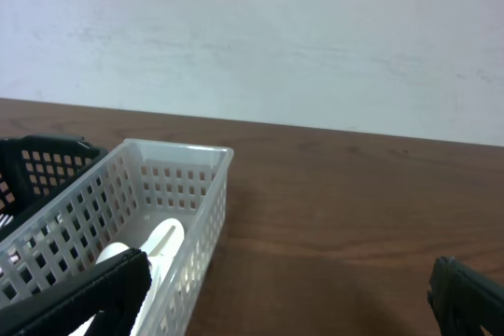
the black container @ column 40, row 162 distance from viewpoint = 324 millimetres
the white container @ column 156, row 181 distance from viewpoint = 347 millimetres
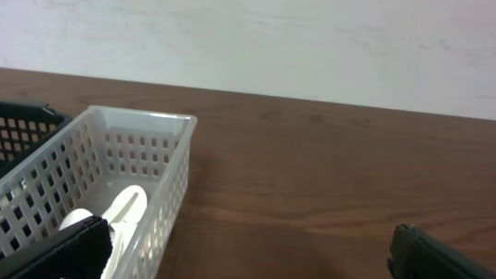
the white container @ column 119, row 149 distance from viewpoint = 348 millimetres
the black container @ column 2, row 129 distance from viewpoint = 328 millimetres
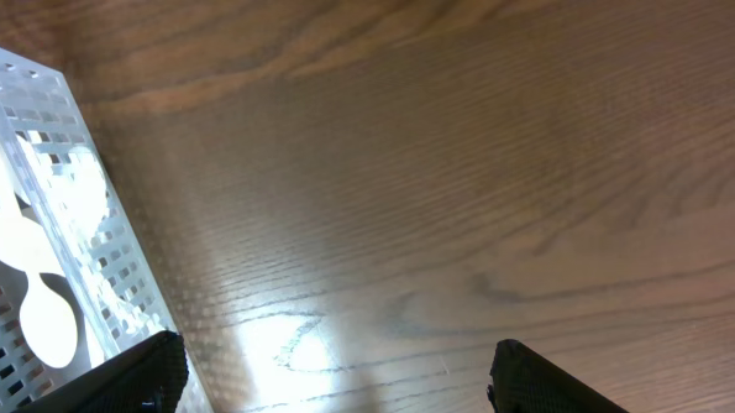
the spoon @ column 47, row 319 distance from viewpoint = 300 millimetres
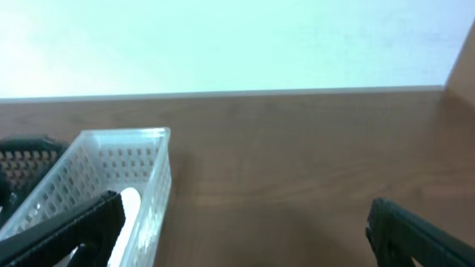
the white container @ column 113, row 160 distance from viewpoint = 377 millimetres
